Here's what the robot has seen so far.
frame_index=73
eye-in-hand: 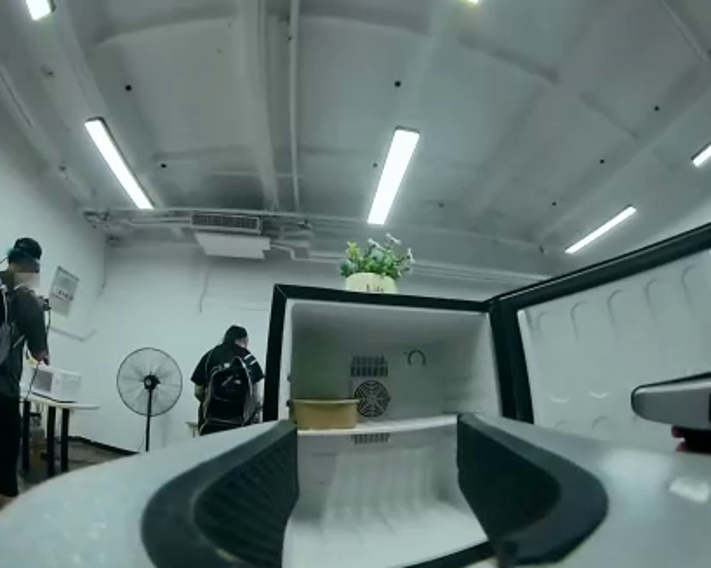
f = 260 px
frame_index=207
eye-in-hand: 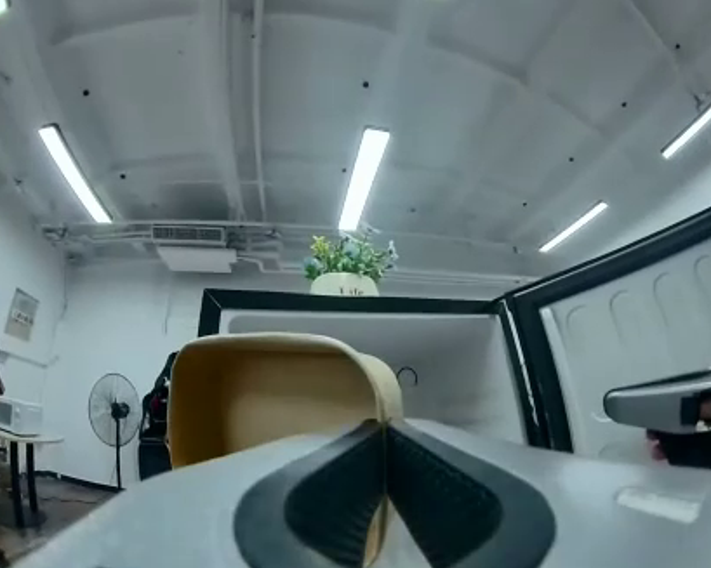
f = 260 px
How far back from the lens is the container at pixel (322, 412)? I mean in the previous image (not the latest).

I'd say 39 cm.

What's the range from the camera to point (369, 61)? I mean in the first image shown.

196 cm from the camera.

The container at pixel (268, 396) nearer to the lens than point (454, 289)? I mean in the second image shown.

yes

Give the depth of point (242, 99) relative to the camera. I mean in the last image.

That's 202 cm.

